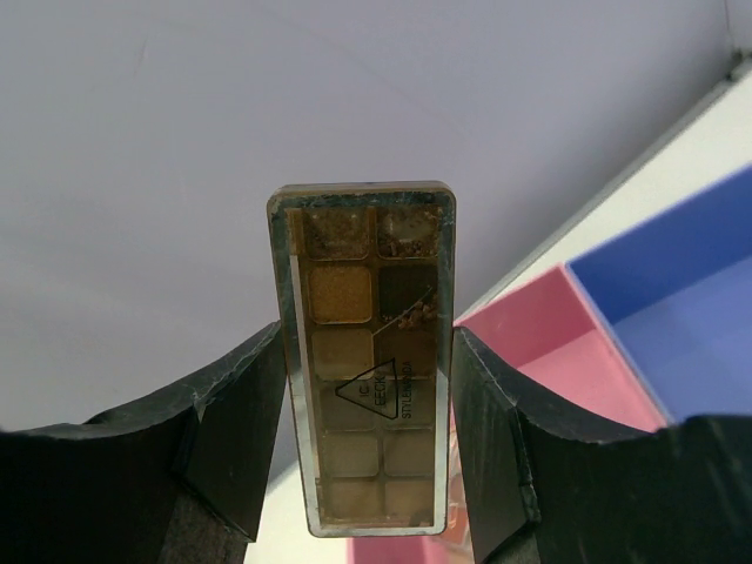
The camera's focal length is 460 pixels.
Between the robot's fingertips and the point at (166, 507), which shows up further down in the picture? The point at (166, 507)
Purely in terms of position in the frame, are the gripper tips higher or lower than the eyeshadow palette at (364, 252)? Lower
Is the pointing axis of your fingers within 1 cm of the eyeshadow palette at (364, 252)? Nope
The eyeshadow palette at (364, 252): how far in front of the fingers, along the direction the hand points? 0.008 m
